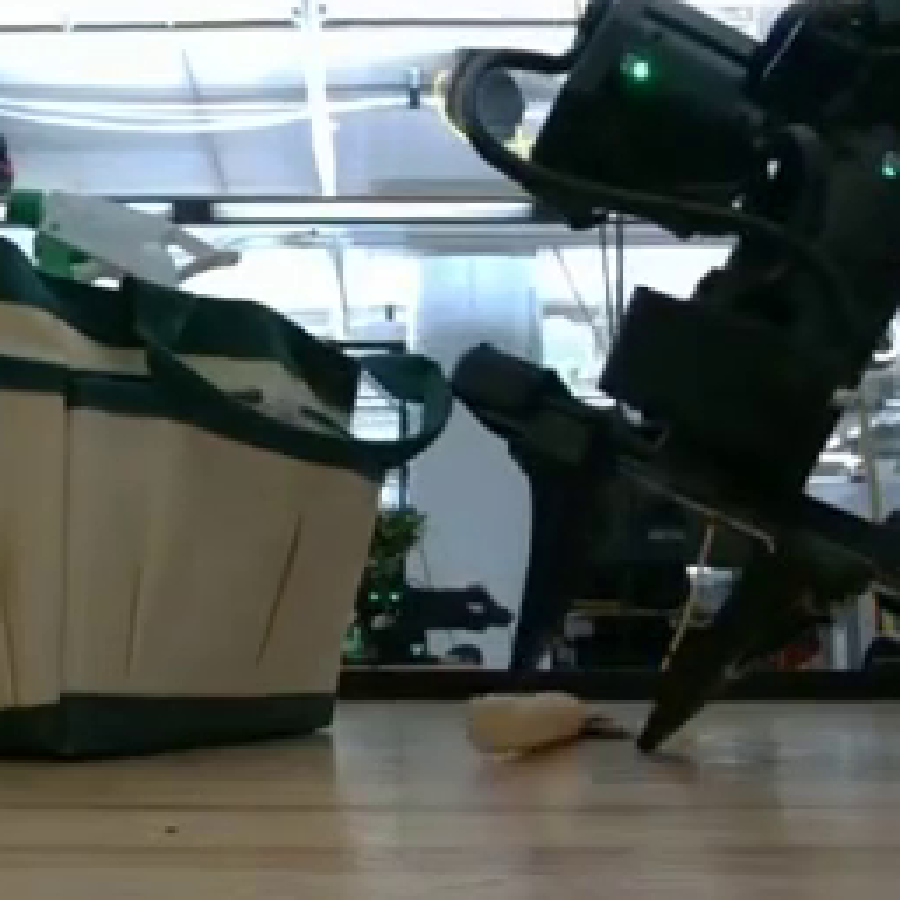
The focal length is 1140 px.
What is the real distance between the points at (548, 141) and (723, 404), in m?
0.124
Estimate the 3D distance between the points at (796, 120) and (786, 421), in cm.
12.5
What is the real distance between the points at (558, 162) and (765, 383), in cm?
12.5
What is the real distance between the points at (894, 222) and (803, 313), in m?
0.042
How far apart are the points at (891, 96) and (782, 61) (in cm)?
3.8
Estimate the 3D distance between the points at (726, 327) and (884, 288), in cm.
9.1
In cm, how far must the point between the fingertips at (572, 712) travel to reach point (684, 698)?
3.8
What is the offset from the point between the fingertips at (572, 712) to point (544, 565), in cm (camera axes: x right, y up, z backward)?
-0.8, 4.8, -0.5
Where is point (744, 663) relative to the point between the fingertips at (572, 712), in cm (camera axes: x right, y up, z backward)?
5.4, 1.7, 0.7
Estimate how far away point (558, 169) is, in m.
0.382
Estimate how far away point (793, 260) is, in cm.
35.4
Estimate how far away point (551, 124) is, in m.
0.369
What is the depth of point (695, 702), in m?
0.357
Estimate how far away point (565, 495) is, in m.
0.369
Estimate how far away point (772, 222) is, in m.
0.363
